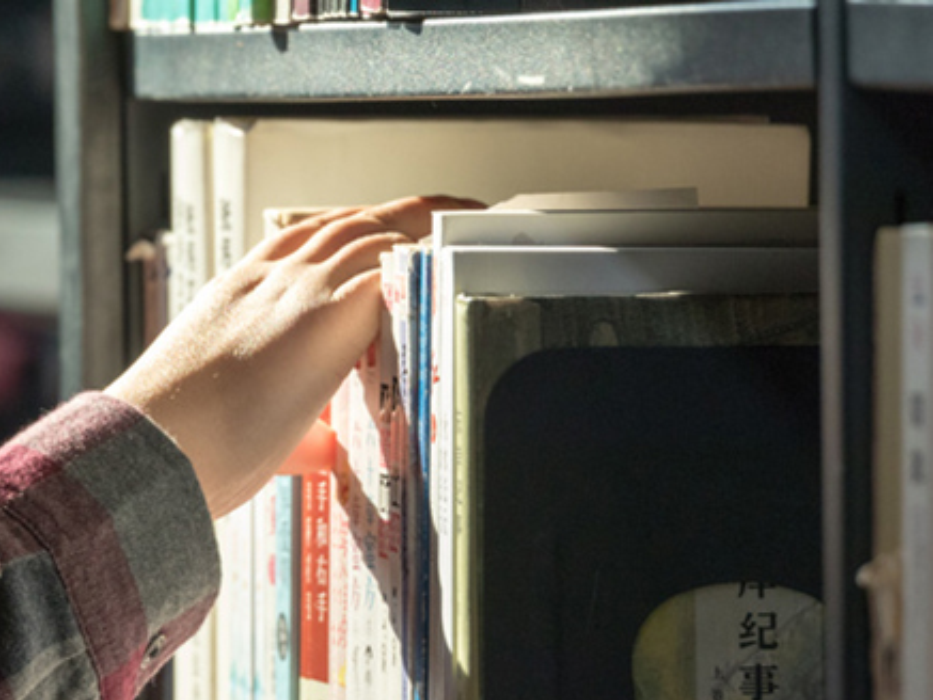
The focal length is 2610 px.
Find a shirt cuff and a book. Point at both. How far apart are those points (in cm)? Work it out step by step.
Shirt cuff: at (107, 534), depth ~ 79.5 cm
Book: at (489, 165), depth ~ 91.6 cm
Gap across the image ~ 17.7 cm
Depth gap = 91.6 - 79.5 = 12.1 cm
Total distance = sqrt(gap across the image**2 + depth gap**2) = sqrt(17.7**2 + 12.1**2) = 21.4 cm
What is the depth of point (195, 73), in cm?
92.4
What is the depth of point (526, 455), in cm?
75.5
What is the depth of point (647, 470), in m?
0.755
